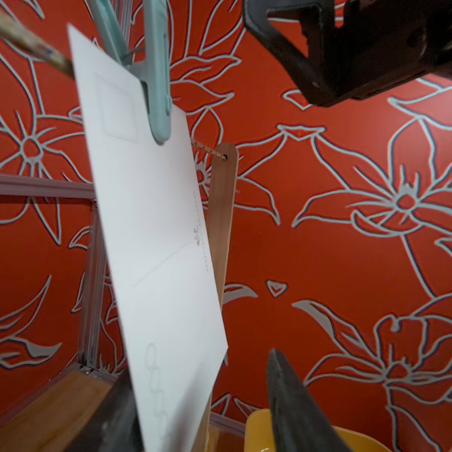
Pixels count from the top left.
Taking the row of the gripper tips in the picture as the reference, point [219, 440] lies below it.
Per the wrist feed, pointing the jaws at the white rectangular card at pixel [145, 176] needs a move up.
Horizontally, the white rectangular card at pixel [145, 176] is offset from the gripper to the left.
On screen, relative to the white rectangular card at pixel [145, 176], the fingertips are lower.
